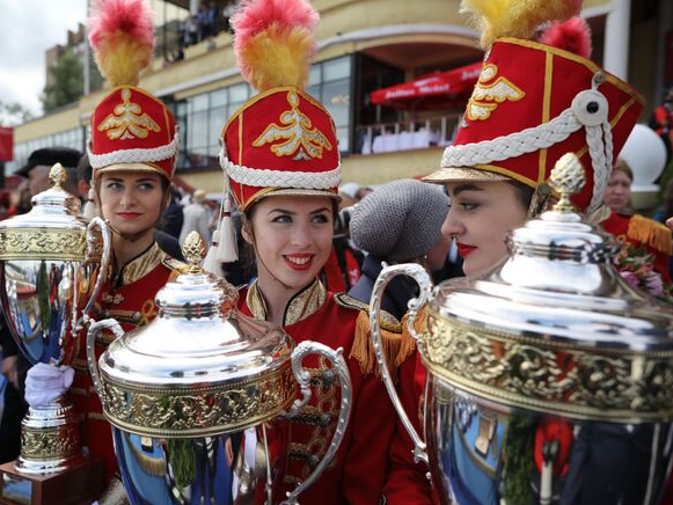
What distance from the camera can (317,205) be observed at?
1634mm

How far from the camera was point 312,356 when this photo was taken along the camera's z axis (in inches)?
60.9

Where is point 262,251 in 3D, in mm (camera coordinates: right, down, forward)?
(-235, -2, 1655)

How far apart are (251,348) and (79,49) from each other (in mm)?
44810

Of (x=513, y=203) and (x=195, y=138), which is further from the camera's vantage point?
(x=195, y=138)

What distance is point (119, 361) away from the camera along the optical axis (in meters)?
1.00

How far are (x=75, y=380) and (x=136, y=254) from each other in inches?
21.3

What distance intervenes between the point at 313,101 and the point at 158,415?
3.55 ft

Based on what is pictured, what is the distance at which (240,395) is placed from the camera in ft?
3.22

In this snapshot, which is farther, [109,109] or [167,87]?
[167,87]

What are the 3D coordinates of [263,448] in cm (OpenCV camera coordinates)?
(-15, 40, 107)

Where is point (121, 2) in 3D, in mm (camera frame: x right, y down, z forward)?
(-866, -1004, 2103)

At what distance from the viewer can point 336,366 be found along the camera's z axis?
107 centimetres

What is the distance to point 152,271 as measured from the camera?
84.2 inches

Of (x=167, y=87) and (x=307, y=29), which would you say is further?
(x=167, y=87)

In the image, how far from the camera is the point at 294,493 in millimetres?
1110

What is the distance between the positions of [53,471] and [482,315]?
1.48 m

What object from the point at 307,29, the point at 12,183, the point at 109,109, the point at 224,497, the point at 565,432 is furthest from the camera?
the point at 12,183

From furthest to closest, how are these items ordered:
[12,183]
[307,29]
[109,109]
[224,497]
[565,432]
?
1. [12,183]
2. [109,109]
3. [307,29]
4. [224,497]
5. [565,432]

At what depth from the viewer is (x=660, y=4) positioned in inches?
461

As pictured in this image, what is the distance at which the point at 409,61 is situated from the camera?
1537cm

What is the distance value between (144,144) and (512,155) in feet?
5.09

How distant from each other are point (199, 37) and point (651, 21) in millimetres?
14924
